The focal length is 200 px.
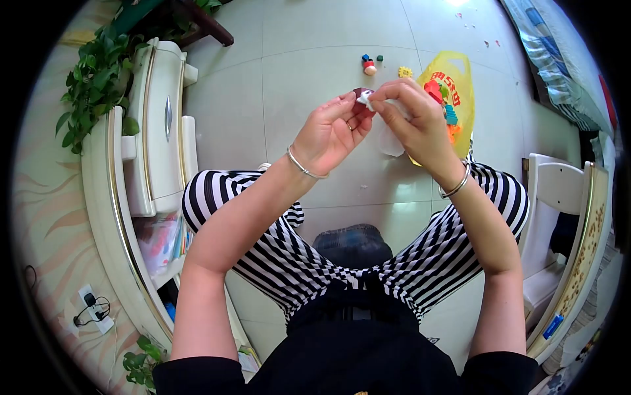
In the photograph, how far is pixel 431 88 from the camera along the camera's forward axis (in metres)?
0.442

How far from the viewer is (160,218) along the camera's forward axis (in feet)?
1.757

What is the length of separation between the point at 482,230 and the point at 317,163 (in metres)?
0.241

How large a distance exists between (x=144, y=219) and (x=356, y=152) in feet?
2.689

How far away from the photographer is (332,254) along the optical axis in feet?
1.799

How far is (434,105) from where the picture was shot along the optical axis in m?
0.171

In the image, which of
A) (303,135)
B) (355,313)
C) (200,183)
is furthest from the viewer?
(355,313)

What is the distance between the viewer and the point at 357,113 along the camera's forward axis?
0.262m

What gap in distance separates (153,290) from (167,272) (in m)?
0.078

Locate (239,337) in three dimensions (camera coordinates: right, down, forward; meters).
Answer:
(-0.417, 0.689, 0.799)

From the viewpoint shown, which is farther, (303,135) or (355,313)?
(355,313)

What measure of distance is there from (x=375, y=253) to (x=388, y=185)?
293 millimetres

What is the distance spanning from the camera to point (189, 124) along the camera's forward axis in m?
0.580

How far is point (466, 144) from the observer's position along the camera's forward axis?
0.362 m

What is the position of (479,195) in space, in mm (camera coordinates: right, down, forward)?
(200, -9, 197)

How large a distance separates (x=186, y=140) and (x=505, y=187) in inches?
35.68

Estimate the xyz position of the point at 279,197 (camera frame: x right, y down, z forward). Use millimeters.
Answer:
(-53, -6, 252)

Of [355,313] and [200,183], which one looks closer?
[200,183]

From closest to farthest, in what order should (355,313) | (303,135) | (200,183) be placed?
(303,135) → (200,183) → (355,313)

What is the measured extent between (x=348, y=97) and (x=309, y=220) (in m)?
0.529

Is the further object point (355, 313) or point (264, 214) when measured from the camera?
point (355, 313)

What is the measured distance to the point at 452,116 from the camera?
19.74 inches

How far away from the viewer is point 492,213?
0.194m
